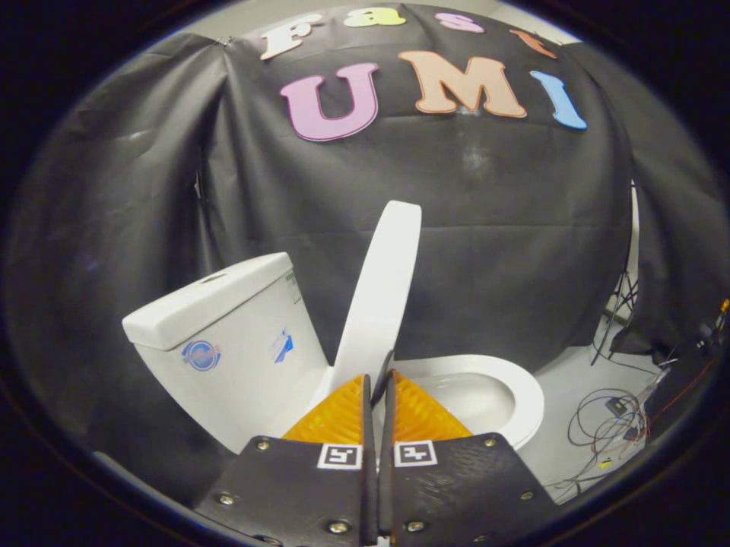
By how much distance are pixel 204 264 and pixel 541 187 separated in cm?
98.1

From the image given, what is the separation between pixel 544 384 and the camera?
72.3 centimetres

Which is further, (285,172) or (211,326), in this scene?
(285,172)

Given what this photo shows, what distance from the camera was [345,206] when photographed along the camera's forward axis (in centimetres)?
68.2

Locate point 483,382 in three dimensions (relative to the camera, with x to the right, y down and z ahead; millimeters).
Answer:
(227, 241, 400)

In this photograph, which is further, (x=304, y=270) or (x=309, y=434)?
(x=304, y=270)

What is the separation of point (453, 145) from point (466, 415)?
0.757m

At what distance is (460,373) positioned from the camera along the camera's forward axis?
0.429m

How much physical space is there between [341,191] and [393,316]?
0.619m

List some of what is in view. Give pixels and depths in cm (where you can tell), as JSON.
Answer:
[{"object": "tiny green-edged label", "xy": [292, 279], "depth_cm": 47.9}, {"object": "round blue-and-red emblem", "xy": [201, 355], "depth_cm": 22.9}, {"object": "small blue sticker", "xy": [283, 346], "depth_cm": 39.2}, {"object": "toilet tank", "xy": [226, 318], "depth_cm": 28.4}, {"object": "raised toilet lid", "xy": [382, 281]}]

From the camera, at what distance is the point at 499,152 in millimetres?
560

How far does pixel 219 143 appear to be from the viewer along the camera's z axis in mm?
594

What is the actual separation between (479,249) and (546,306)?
0.330m

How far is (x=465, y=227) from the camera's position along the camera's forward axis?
2.085 ft

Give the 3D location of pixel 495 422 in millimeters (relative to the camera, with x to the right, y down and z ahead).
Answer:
(220, 290, 309)

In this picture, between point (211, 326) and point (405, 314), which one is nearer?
point (211, 326)

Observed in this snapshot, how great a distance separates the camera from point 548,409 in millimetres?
582

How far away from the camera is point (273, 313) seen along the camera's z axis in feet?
1.276
